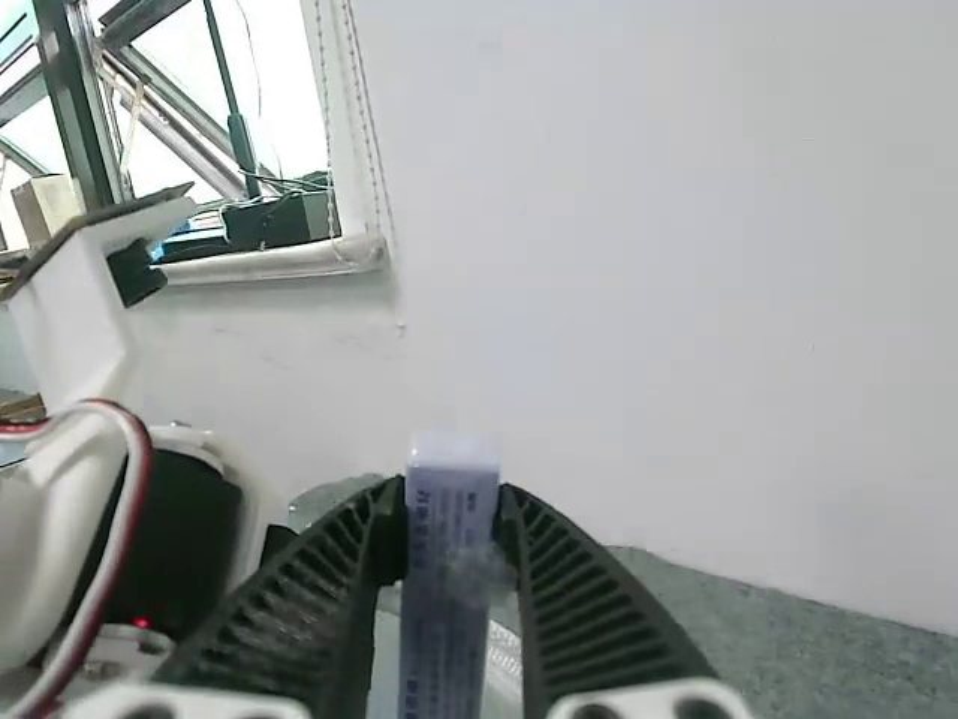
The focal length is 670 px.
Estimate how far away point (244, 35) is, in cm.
83.1
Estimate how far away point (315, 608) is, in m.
0.091
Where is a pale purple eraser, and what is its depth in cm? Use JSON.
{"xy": [446, 601], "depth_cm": 12.9}
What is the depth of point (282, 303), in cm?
79.1
